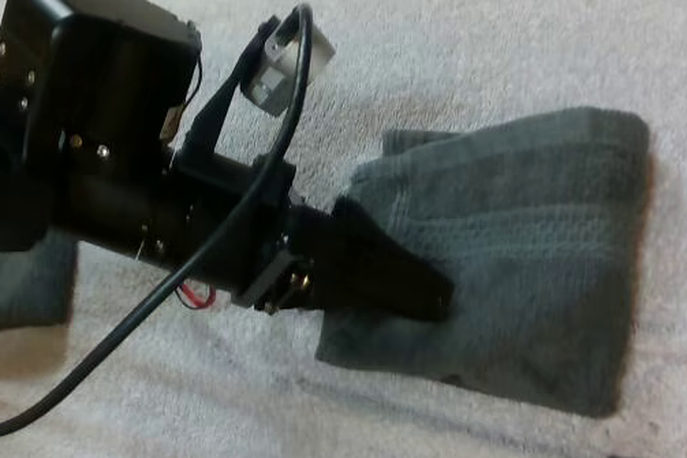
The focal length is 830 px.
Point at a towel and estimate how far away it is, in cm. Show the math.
Location: (525, 208)
Endpoints: (465, 386), (516, 120)
Size in pixels = sqrt((516 - 465)**2 + (386 - 120)**2) = 271 px
Physical size ~ 12.8 cm
Distance = focal length * physical size / size in pixels = 830 * 12.8 / 271 = 39.2 cm
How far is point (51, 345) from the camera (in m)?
0.55
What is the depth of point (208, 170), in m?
0.32
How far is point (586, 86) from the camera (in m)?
0.43
